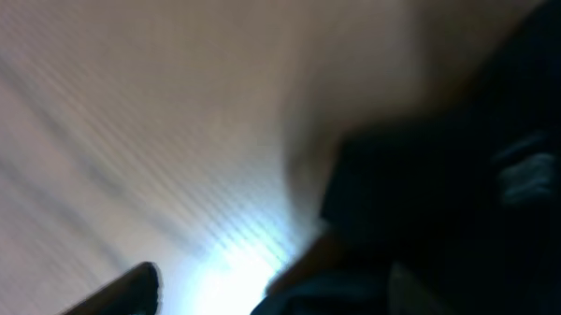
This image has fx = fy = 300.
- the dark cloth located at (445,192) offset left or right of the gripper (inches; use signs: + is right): 3.9
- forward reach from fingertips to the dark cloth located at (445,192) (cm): 7.5
